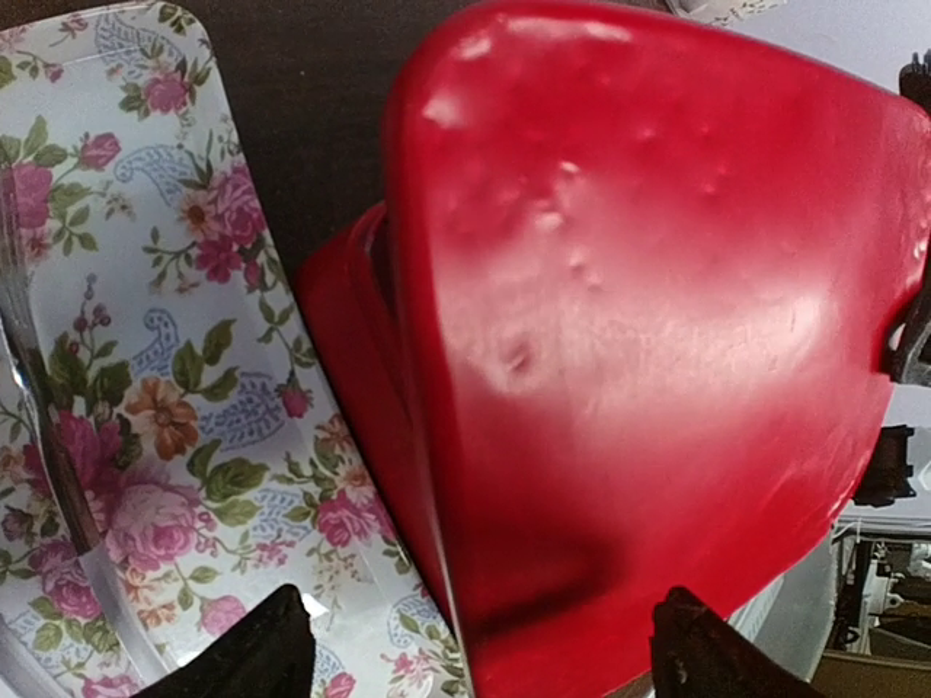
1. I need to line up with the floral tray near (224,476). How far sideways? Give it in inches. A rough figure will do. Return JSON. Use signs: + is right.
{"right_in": -3}
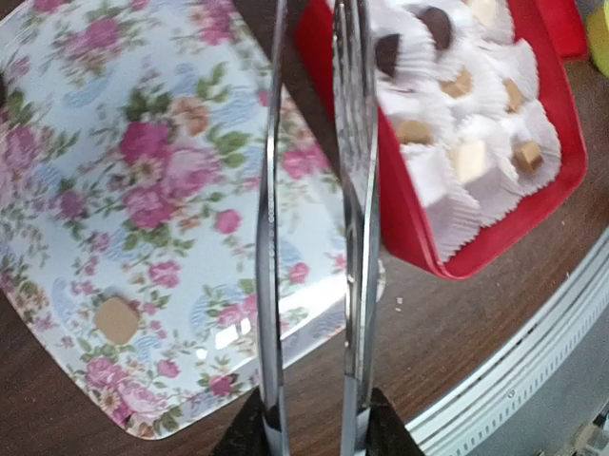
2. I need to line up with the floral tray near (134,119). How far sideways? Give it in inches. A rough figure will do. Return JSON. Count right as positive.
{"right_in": -4}
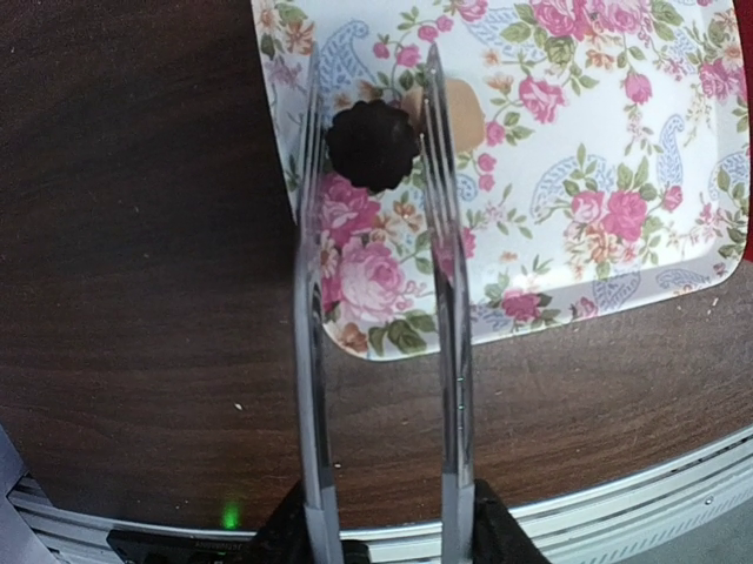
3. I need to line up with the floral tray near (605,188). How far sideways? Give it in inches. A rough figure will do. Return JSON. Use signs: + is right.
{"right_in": 4}
